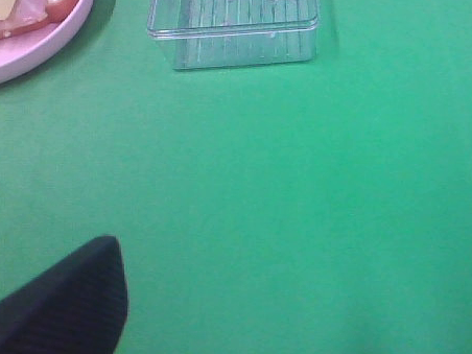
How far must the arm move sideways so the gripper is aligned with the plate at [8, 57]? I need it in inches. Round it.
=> 10 in to the left
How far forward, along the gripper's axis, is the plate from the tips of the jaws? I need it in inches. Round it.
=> 13 in
